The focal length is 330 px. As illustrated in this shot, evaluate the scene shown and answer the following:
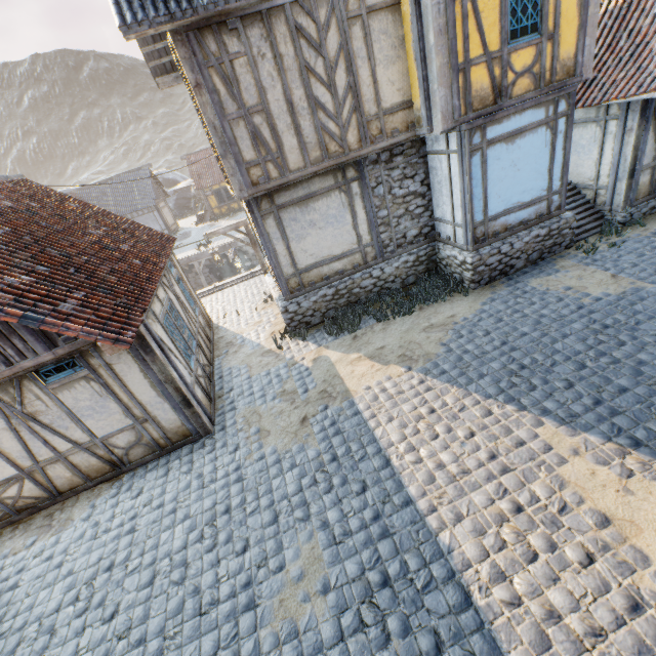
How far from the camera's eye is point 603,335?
6406 millimetres

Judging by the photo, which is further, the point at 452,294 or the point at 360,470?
the point at 452,294

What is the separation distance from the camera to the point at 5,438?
591cm

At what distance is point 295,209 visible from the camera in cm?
839

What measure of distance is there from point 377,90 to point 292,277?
187 inches

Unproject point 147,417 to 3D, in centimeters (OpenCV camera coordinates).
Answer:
(-361, 179, 655)

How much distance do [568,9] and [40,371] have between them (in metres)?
12.5

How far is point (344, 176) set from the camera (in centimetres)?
837

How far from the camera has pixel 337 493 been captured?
17.3 feet

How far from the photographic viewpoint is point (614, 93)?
822cm

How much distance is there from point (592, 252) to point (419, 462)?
7.78m

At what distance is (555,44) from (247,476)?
431 inches

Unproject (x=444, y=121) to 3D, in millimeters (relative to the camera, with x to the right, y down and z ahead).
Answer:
(2522, -4477, 7109)

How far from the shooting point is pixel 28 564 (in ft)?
19.0

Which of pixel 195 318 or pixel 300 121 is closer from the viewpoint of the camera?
pixel 300 121

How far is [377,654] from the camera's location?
3.60 metres

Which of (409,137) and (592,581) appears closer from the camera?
(592,581)

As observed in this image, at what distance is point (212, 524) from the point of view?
543 cm

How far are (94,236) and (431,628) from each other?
988cm

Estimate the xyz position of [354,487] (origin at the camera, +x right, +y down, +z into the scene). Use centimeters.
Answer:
(42, 256, 527)

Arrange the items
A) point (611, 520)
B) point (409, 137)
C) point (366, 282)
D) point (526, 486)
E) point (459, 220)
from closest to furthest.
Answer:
point (611, 520) → point (526, 486) → point (409, 137) → point (459, 220) → point (366, 282)

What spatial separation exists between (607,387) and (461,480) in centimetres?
300

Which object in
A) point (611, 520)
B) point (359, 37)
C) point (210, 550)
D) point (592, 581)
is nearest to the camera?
point (592, 581)
